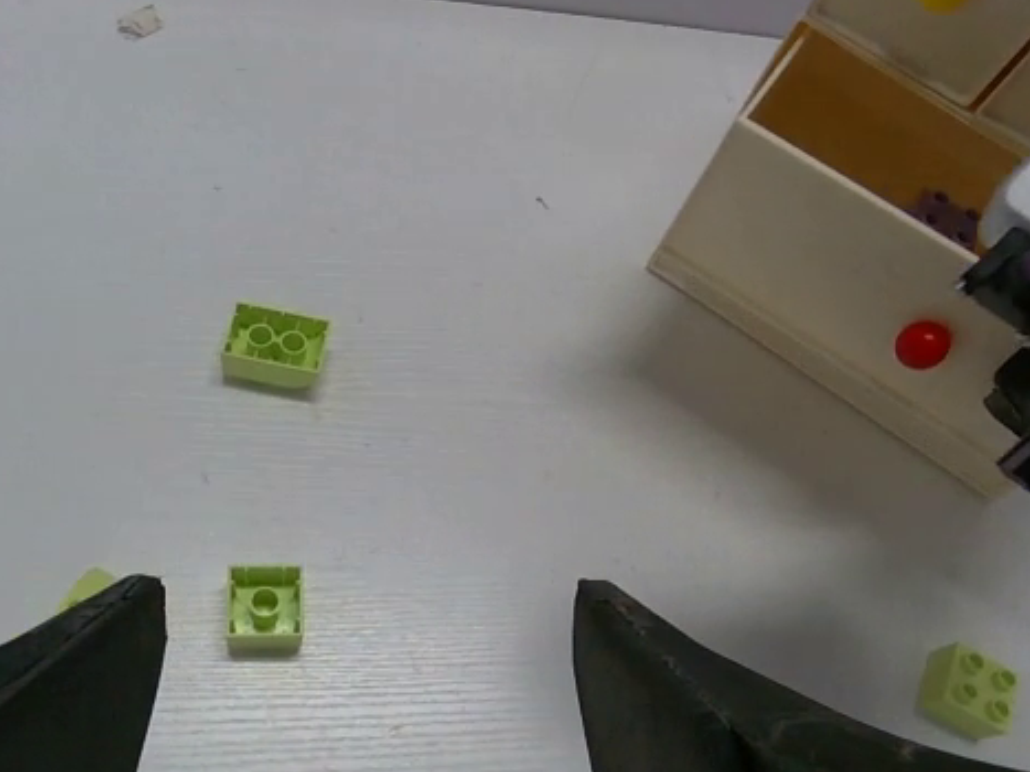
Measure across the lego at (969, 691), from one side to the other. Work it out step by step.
True size ~ 3.7 cm
Opposite edges: (950, 729), (986, 658)
Apparent size = sqrt((986 - 950)**2 + (729 - 658)**2) = 80 px
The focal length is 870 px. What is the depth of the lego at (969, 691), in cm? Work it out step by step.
Depth = focal length * true size / apparent size = 870 * 3.7 / 80 = 40.2 cm
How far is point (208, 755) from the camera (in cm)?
35.6
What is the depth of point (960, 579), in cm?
44.1
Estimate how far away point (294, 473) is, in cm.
41.4
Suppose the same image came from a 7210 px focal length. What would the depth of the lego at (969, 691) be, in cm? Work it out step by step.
Depth = focal length * true size / apparent size = 7210 * 3.7 / 80 = 333.5 cm
